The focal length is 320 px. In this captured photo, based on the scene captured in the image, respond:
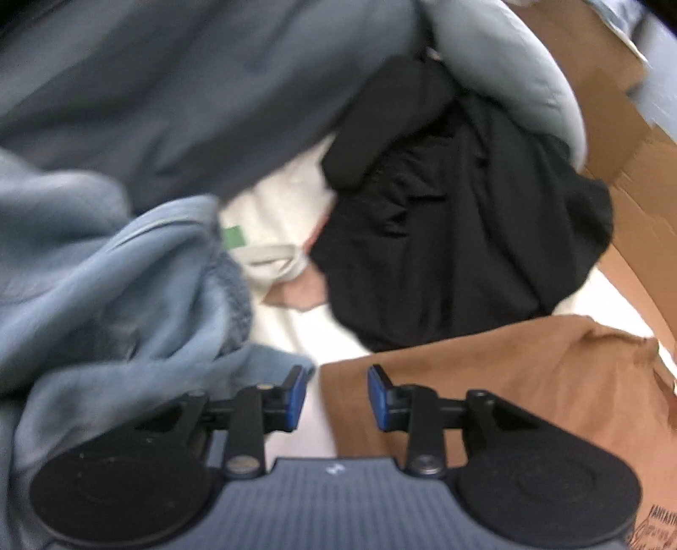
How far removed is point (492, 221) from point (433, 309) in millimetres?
70

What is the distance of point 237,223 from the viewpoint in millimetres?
206

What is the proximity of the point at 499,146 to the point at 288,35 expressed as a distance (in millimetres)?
167

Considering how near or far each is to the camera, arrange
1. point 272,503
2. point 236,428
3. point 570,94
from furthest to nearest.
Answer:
point 570,94, point 236,428, point 272,503

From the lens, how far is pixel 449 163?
0.194 meters

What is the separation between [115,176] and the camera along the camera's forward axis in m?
0.162

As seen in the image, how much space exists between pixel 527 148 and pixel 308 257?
0.559 ft

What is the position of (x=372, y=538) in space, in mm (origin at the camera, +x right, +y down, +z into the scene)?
(5, 39, 39)

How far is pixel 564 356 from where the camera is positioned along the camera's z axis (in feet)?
0.594

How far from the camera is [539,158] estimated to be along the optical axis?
17.8 centimetres

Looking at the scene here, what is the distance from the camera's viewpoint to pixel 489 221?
0.188 m

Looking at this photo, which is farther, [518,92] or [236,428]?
[518,92]

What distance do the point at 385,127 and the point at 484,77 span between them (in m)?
0.105

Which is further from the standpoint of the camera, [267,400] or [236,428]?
[267,400]

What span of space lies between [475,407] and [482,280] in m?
0.117

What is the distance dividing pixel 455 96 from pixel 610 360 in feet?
0.831

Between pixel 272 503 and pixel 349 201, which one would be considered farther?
pixel 349 201

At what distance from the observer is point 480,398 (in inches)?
3.50

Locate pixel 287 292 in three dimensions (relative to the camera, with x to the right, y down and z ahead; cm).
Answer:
(-3.1, 0.1, 18.7)

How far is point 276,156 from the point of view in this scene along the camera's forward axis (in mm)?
219

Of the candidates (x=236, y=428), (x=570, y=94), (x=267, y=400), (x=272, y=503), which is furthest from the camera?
(x=570, y=94)

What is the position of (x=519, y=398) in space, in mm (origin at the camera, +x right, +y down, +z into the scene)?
(110, 66, 166)

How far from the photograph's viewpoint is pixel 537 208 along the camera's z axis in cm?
18.1
